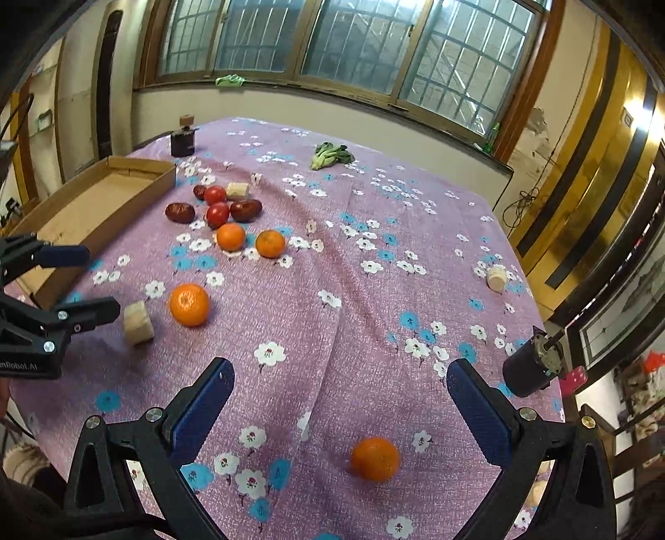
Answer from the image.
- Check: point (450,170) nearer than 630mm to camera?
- No
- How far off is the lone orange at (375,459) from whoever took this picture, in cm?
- I'd say 14.0cm.
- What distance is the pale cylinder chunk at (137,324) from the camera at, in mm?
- The camera is 154mm from the pale cylinder chunk at (137,324).
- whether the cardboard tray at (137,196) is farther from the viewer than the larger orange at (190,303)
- Yes
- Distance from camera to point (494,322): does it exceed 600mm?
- No
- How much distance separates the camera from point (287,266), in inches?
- Around 10.9in.
